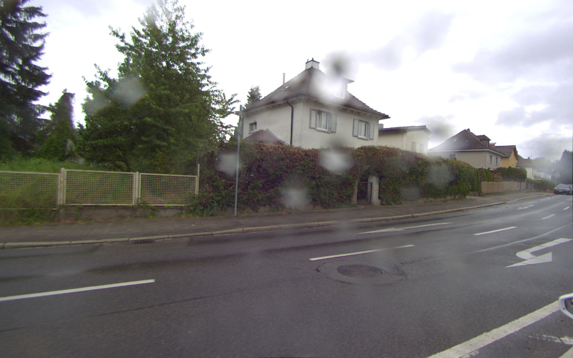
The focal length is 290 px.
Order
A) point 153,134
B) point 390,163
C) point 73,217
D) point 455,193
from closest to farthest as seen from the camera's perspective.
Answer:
1. point 73,217
2. point 153,134
3. point 390,163
4. point 455,193

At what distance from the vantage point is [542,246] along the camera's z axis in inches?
264

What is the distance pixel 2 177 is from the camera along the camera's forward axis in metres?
8.88

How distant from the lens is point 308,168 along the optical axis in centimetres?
1226

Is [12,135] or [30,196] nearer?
[30,196]

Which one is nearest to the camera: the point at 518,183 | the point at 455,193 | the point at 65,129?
the point at 455,193

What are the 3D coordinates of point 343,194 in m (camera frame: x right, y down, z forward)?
(2.52, 0.61, 13.62)

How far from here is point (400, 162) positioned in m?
15.3

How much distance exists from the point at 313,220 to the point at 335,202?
12.5 feet

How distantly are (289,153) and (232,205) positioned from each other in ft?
9.99

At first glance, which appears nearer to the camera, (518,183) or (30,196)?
(30,196)

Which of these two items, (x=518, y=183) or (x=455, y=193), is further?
(x=518, y=183)

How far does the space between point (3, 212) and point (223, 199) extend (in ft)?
19.9

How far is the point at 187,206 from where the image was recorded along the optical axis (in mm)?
10191

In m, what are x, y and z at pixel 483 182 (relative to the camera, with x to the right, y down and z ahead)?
(17.46, 0.08, 26.35)

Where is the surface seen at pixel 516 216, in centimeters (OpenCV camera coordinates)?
(933, 139, 1204)

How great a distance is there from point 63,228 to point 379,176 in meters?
12.9

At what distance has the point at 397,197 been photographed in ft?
52.8

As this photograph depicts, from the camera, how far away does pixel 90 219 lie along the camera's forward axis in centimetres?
829

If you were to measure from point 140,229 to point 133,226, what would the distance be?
29cm

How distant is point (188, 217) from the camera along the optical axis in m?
9.22

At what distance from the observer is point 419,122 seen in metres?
39.0

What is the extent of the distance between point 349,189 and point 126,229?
31.0 feet
